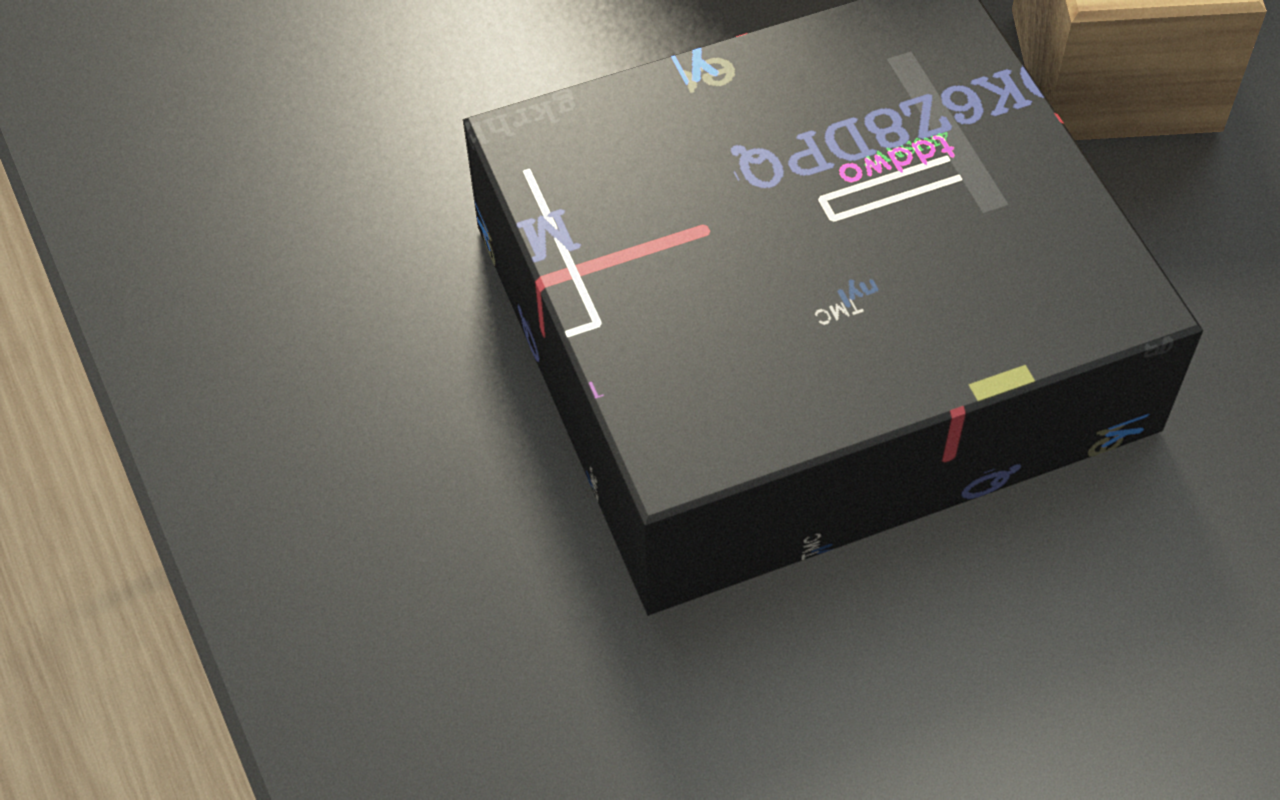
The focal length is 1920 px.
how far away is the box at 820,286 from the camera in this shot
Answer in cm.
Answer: 27.4 centimeters
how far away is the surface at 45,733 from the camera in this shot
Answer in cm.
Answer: 117.2 centimeters
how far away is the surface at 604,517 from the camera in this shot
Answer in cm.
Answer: 28.6 centimeters
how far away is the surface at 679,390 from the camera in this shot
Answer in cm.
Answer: 26.5 centimeters
